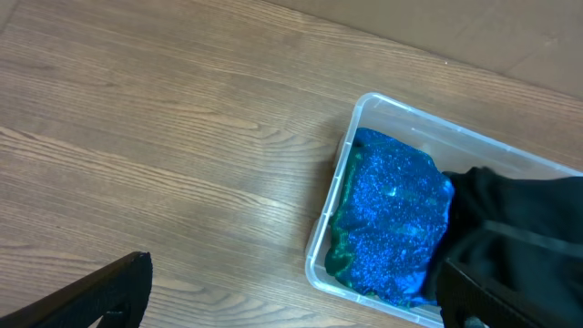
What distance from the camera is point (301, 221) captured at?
50.5 centimetres

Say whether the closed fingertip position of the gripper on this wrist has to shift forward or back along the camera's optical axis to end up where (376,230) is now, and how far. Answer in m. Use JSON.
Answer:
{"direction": "forward", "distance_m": 0.288}

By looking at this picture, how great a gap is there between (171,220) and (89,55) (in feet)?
1.09

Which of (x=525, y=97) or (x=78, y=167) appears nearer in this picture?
(x=78, y=167)

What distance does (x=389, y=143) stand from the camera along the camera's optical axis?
0.41 metres

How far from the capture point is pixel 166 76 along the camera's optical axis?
529 millimetres

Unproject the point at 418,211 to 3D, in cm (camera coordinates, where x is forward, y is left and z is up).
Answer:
(39.6, -16.8, -6.3)

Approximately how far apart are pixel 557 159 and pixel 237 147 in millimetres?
641

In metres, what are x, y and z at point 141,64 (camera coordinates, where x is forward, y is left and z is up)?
(0.528, 0.273, 0.181)

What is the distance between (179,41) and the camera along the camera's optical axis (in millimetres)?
546

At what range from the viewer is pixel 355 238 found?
381 mm

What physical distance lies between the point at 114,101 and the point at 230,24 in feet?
0.83

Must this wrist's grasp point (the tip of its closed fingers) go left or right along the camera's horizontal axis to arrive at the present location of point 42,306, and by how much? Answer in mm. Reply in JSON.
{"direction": "left", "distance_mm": 51}

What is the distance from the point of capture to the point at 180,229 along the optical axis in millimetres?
479

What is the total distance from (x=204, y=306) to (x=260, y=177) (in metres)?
0.22

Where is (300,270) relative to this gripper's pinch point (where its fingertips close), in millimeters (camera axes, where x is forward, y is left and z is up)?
(393, -12, -140)

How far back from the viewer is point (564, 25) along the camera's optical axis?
0.49 m

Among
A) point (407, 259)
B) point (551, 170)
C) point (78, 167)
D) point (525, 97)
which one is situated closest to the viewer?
point (407, 259)

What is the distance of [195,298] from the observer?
46.2 centimetres

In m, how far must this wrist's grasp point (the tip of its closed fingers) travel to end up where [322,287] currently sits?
0.29

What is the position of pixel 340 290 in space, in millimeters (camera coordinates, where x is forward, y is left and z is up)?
(359, -57, -152)

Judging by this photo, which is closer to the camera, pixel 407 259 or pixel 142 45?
pixel 407 259

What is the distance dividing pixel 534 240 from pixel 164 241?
50.9 cm

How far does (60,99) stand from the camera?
0.50m

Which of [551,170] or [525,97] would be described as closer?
[551,170]

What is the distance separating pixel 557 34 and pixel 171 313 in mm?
790

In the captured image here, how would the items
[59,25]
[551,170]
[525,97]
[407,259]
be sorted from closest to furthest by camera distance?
[407,259], [551,170], [59,25], [525,97]
